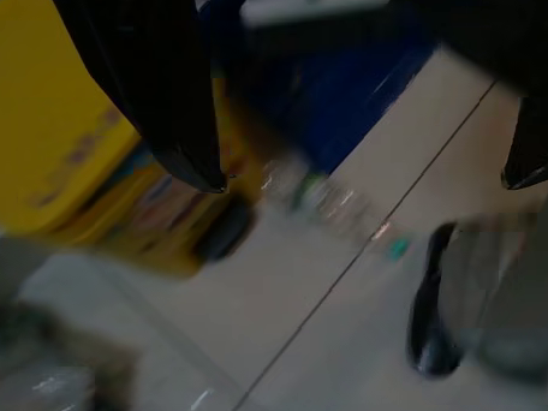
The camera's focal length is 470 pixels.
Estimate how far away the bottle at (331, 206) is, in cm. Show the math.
True size ≈ 21.7 cm
Endpoints: (266, 168), (406, 250)
Apparent size = √((406 − 266)² + (250 − 168)²) = 162 px
Distance = focal length × true size ÷ apparent size = 470 × 21.7 ÷ 162 = 63.0 cm
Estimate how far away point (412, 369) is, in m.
0.584
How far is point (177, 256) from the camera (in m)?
0.573
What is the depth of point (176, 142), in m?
0.088
